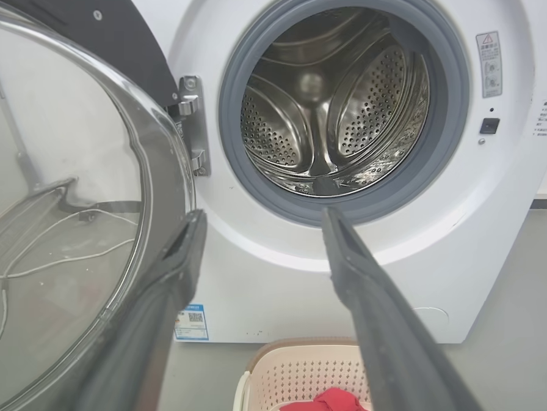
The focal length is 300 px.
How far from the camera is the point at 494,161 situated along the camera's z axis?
43.3 centimetres

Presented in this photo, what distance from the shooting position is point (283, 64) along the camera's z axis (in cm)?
71.3

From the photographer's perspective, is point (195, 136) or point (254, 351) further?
point (254, 351)

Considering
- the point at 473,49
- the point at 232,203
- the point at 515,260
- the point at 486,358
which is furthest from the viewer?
the point at 515,260

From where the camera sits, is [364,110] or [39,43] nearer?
[39,43]

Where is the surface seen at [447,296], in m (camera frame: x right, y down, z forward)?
(0.322, 0.169, 0.553)

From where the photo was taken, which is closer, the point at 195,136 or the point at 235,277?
the point at 195,136

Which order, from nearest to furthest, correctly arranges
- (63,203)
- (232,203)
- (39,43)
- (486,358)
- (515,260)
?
(39,43) < (63,203) < (232,203) < (486,358) < (515,260)

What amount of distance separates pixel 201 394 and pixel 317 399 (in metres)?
0.221

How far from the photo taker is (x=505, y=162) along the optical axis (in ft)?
1.389

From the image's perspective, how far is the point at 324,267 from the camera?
525 millimetres

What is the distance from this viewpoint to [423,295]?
551 mm

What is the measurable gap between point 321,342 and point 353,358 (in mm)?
64

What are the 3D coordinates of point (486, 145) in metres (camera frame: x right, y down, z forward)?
(0.308, -0.087, 0.425)

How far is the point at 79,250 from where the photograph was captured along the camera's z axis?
0.919 feet

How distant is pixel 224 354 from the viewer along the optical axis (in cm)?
64.3

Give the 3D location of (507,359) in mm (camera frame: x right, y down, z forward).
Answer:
(497, 328, 623)

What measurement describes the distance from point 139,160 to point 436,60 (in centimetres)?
38.0

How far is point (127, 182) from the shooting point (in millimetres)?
291

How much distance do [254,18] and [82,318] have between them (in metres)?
0.386

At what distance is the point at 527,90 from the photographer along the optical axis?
14.78 inches

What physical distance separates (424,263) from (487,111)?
0.256 metres

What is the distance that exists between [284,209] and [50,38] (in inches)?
14.16
